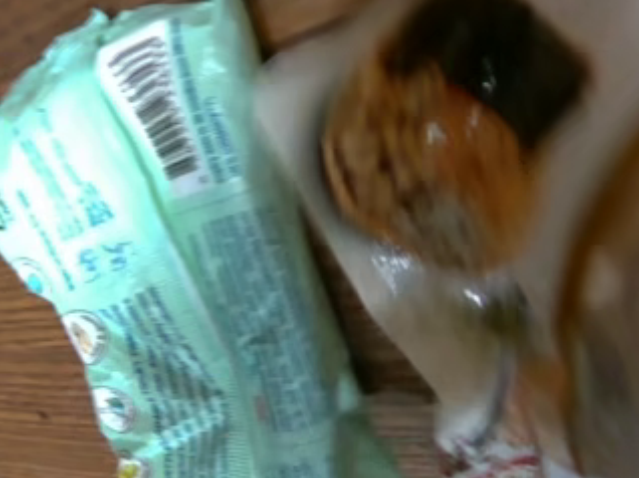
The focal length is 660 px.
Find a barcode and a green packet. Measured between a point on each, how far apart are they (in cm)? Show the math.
Barcode: at (141, 73), depth ≈ 11.4 cm
Green packet: at (111, 175), depth ≈ 12.4 cm
Gap across the image ≈ 1.8 cm
Depth gap = 12.4 − 11.4 = 1.0 cm
Total distance = √(gap across the image² + depth gap²) = √(1.8² + 1.0²) = 2.1 cm
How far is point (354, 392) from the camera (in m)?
0.143
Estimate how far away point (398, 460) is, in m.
0.158
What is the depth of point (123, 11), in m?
0.131
